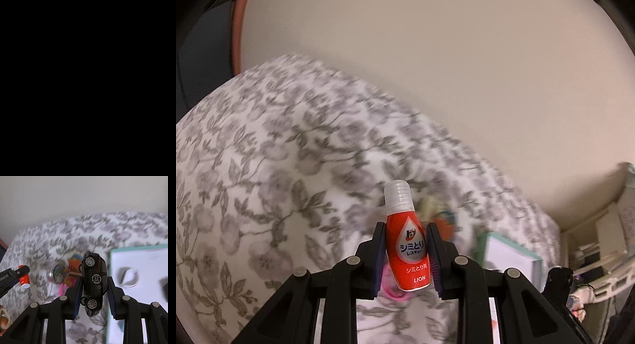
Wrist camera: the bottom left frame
In this image, which is closer: the black toy car at pixel (93,281) or the orange toy at pixel (75,263)?
Options: the orange toy | the black toy car
Answer: the black toy car
i wonder if the black toy car at pixel (93,281) is wider than 0.014m
Options: No | Yes
Answer: Yes
